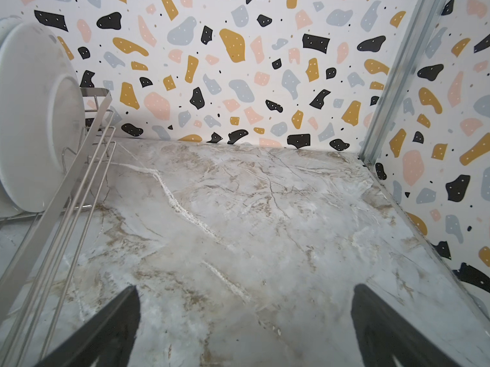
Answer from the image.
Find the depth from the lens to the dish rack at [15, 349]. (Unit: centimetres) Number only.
18.1
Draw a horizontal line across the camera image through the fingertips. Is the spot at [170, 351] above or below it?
below
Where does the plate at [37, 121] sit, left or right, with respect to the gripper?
left
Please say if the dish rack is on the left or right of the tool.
left
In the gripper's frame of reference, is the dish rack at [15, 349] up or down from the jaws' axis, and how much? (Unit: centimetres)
down by 11.7
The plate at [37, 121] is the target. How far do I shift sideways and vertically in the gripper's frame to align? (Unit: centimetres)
left by 19.6 and up by 3.6
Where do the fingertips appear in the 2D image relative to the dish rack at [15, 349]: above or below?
above
